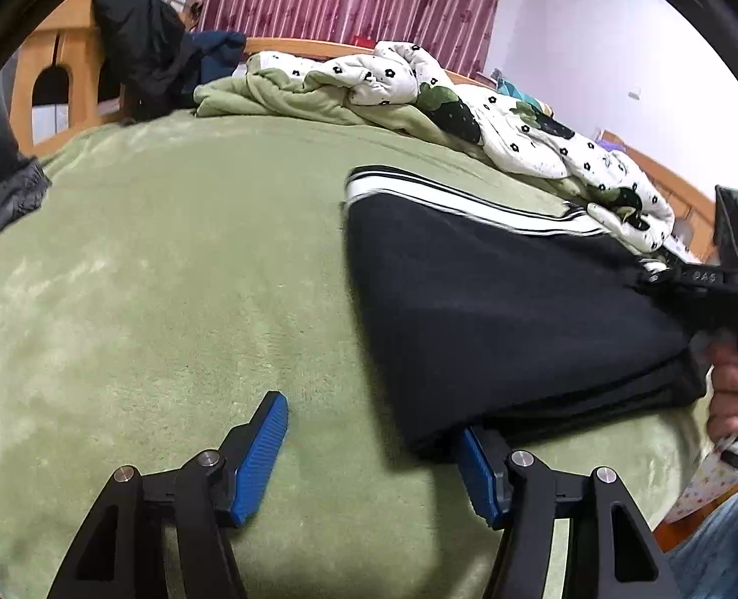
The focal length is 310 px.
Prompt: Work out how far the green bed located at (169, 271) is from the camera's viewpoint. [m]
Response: approximately 0.151 m

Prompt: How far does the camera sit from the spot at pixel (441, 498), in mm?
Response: approximately 91 mm

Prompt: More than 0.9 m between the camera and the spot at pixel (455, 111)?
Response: no

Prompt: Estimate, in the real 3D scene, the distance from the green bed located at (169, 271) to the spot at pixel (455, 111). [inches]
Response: approximately 30.5 in

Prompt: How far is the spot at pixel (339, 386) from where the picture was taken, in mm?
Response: approximately 122 mm

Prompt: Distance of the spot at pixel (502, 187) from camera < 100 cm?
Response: yes

